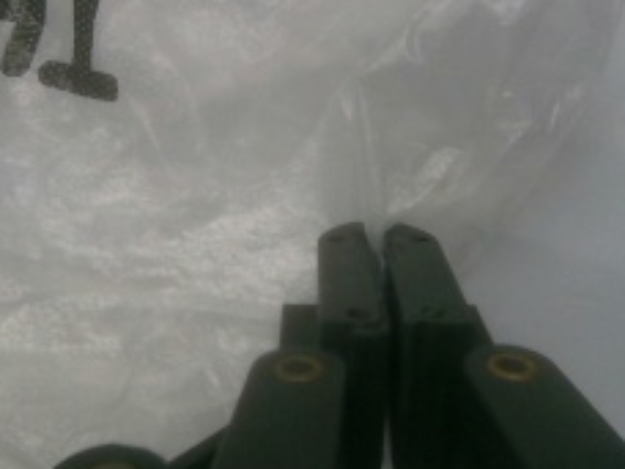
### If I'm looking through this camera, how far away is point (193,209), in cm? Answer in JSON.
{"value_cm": 14.5}

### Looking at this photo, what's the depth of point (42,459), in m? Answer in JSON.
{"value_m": 0.122}

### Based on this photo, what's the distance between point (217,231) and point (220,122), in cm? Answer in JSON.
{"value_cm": 3.0}

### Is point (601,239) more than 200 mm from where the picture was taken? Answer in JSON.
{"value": false}

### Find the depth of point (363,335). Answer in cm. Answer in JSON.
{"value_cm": 7.9}

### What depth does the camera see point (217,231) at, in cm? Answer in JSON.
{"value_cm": 14.1}

